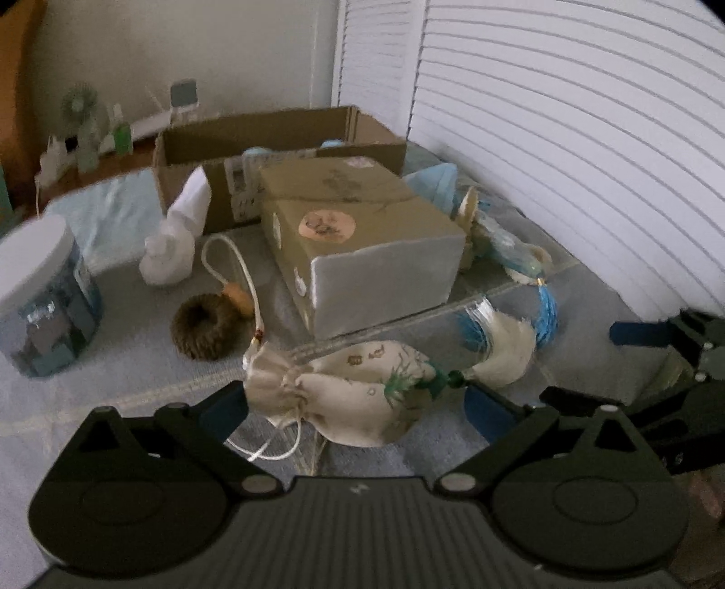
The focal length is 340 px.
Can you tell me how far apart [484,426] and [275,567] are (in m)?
0.099

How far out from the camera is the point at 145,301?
206 millimetres

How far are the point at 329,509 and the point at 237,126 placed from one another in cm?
38.2

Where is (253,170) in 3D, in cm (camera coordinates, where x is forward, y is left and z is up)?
(24.5, 8.4, 10.6)

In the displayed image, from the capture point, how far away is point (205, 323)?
0.624 feet

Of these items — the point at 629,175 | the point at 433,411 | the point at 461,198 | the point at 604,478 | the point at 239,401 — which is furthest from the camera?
the point at 461,198

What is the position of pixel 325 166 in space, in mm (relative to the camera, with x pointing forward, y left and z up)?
(235, 25, 102)

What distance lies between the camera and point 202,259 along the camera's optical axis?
0.239 metres

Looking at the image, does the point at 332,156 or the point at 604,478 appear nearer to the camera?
the point at 604,478

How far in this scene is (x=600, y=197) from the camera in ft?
0.856

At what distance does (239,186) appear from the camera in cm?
24.9

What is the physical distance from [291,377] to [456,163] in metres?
0.431

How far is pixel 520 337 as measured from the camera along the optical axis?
0.189m

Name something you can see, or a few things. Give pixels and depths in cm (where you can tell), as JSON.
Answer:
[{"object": "brown scrunchie", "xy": [209, 326], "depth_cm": 18.8}, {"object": "closed cardboard box", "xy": [358, 245], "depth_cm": 16.4}, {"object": "open carton", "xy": [272, 136], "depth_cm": 34.9}, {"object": "cream drawstring pouch", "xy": [358, 390], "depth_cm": 12.7}, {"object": "white-lidded jar", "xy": [41, 295]}, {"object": "white tassel", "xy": [503, 349], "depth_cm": 18.6}]

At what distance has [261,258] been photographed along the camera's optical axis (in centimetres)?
24.9

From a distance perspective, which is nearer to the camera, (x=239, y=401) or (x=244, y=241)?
(x=239, y=401)

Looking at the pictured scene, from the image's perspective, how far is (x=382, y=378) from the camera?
0.429 ft

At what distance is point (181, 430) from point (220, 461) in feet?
0.065
